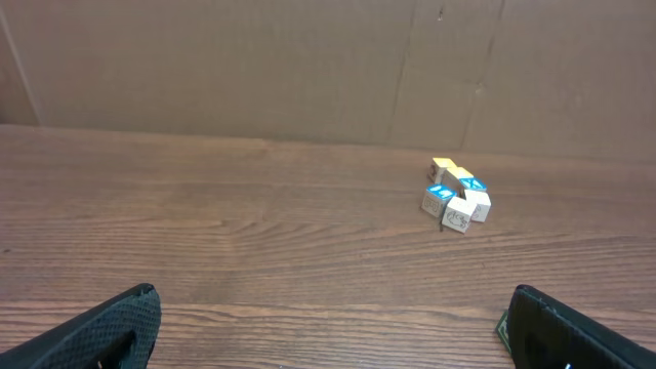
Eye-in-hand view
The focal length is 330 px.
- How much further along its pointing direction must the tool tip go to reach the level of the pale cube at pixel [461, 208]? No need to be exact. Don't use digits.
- twenty-eight centimetres
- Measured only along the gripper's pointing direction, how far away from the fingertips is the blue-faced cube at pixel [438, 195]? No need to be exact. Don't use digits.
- thirty-one centimetres
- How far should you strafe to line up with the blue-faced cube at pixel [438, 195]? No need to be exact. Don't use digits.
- right by fourteen centimetres
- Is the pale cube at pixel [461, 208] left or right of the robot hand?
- right
